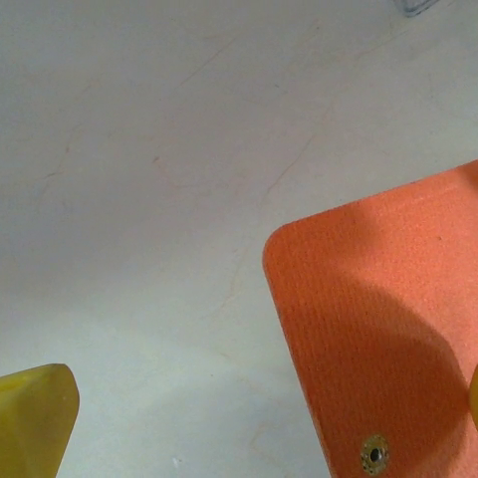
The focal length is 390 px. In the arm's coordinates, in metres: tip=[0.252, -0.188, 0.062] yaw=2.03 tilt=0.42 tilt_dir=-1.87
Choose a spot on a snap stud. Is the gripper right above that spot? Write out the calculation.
Snap stud: at (374, 455)
Spot straight below the gripper: (312, 316)
Offset right in the picture ≈ 0.025 m
Offset up in the picture ≈ -0.008 m
Picture right, in the arm's axes = (cos(yaw), sin(yaw)) = (cos(2.03), sin(2.03)) = (-0.443, 0.896)
Picture up, in the arm's axes = (-sin(yaw), cos(yaw)) = (-0.896, -0.443)
Move = offset right * picture right + offset up * picture up = 0.025 * (-0.443, 0.896) + (-0.008) * (-0.896, -0.443) = (-0.004, 0.026) m
New position = tip + move = (0.252, -0.188) + (-0.004, 0.026) = (0.248, -0.162) m
Distance to move = sqrt((-0.004)^2 + 0.026^2) = 0.026 m
Lined up (within 0.02 m)? 0.026 >= 0.02, so no
